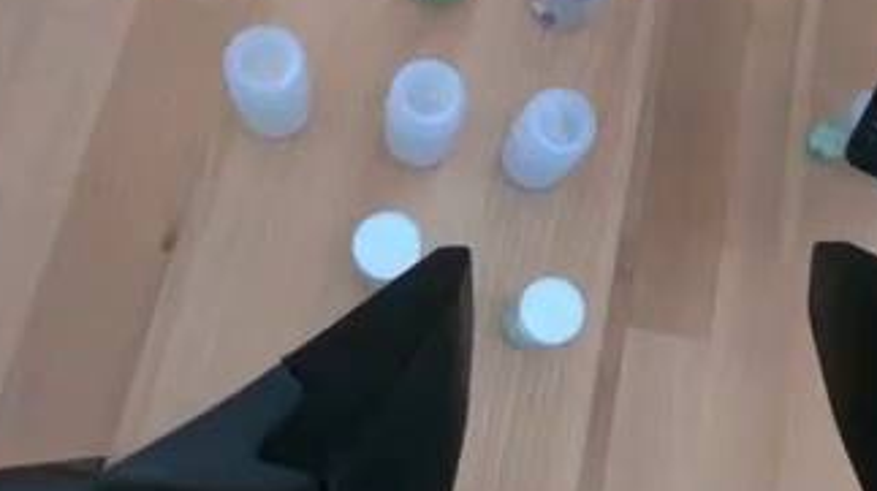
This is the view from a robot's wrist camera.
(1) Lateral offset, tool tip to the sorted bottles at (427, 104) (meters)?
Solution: Should be 0.066 m left.
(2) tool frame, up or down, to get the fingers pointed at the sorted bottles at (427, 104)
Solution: It's down.
